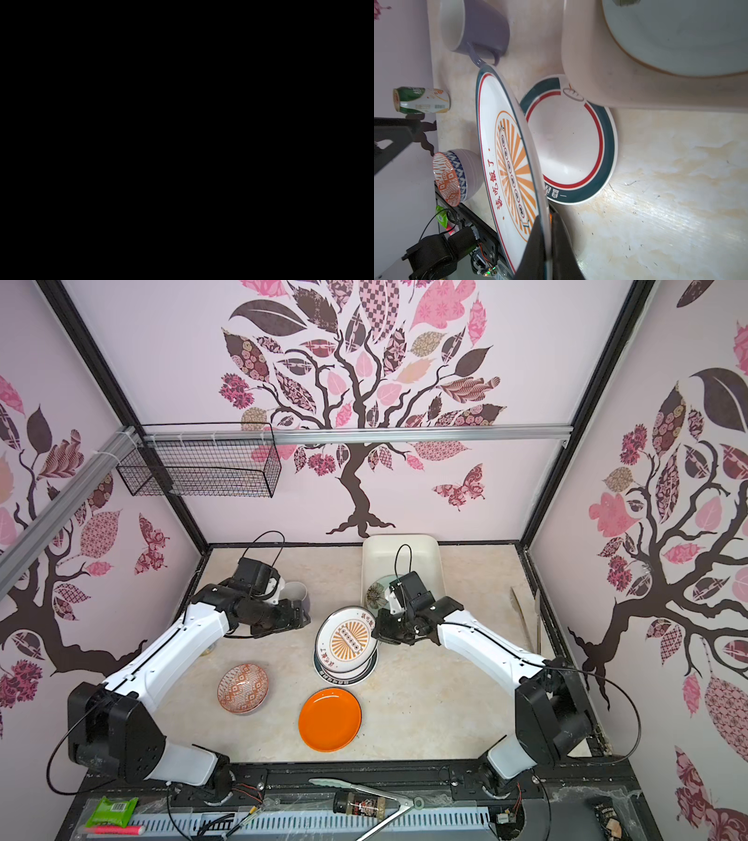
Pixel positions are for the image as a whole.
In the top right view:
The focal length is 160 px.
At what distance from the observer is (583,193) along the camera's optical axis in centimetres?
22.8

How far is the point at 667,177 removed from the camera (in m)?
0.185

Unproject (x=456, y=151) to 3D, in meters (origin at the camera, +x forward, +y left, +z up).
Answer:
(0.333, 0.233, -0.024)

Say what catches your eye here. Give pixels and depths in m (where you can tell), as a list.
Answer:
- sunburst plate (509, 157): 0.154 m
- bin (596, 84)
- green-rimmed plate (572, 145): 0.241 m

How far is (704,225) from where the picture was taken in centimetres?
17.5

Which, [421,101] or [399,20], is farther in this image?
[399,20]

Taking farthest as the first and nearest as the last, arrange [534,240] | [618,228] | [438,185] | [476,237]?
[476,237]
[438,185]
[618,228]
[534,240]

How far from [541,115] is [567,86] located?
6.6 cm

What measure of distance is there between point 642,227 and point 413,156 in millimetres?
716

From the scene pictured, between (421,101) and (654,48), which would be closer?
(654,48)

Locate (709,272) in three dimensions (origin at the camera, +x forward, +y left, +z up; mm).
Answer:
(179, -151, -126)

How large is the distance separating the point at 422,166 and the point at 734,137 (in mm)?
801

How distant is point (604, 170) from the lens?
0.683 ft

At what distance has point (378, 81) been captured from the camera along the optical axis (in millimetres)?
424

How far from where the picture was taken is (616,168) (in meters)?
0.214

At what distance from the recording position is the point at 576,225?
0.262 metres

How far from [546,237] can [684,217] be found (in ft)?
0.587

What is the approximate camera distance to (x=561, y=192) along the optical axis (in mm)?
252
